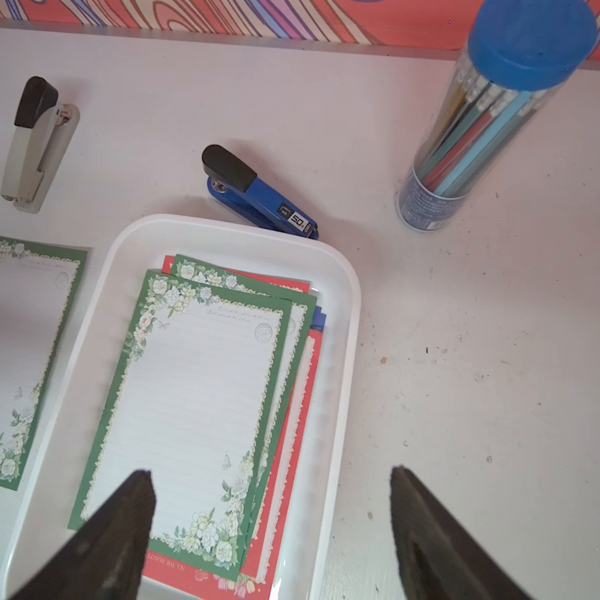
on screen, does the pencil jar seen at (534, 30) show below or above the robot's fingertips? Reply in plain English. The pencil jar seen at (534, 30) appears above the robot's fingertips in the picture.
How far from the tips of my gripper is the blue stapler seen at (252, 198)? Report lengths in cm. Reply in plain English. The blue stapler seen at (252, 198) sits 31.9 centimetres from the gripper's fingertips.
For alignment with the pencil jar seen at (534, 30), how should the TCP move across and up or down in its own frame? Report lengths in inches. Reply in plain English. The alignment correction needed for the pencil jar seen at (534, 30) in the gripper's frame is 6.2 inches right and 5.0 inches up.
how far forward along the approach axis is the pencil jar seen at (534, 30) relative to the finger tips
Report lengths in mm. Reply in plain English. The gripper's remaining advance to be level with the pencil jar seen at (534, 30) is 192 millimetres.
